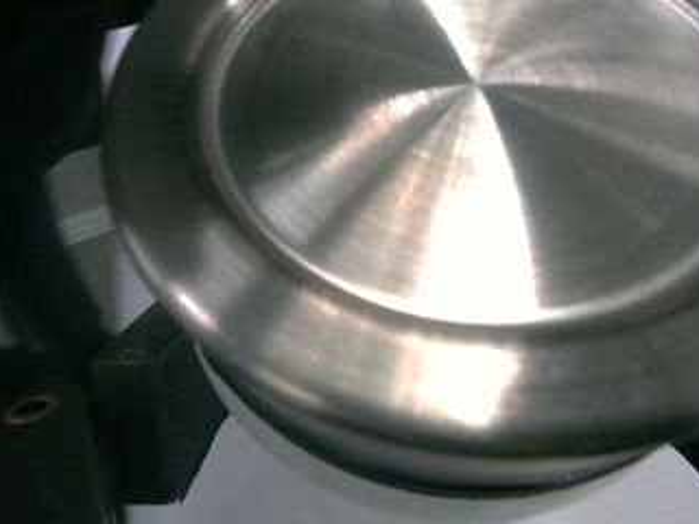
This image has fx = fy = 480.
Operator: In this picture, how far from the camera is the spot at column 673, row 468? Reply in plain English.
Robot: Approximately 156 mm.
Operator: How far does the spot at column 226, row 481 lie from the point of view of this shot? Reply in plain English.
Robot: 178 mm from the camera.
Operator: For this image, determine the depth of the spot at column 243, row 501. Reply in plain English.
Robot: Close to 173 mm.
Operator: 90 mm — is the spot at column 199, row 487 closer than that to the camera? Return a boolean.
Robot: False
